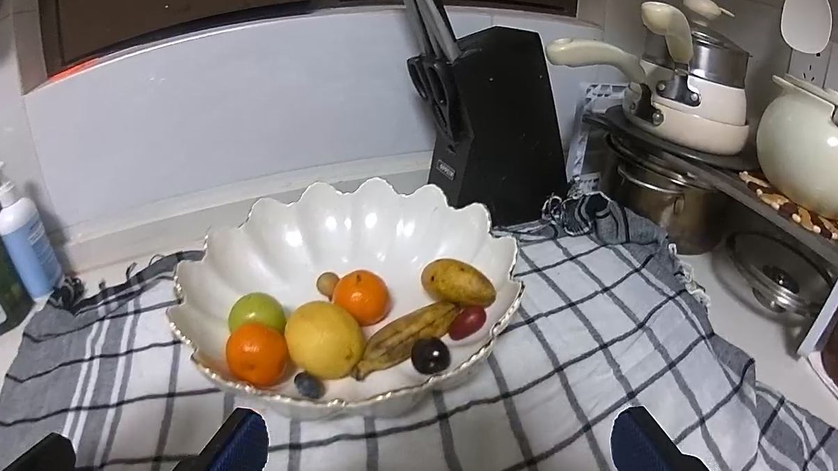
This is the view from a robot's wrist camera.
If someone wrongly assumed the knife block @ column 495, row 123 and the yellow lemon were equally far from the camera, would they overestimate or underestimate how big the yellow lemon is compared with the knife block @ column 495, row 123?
overestimate

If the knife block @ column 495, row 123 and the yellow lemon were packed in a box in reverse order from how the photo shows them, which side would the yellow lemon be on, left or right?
right

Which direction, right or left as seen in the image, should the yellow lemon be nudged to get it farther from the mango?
left

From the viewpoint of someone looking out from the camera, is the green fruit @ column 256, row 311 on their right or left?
left

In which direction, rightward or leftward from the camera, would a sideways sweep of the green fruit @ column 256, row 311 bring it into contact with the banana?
rightward

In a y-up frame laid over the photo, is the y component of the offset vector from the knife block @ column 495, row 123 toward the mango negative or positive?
negative

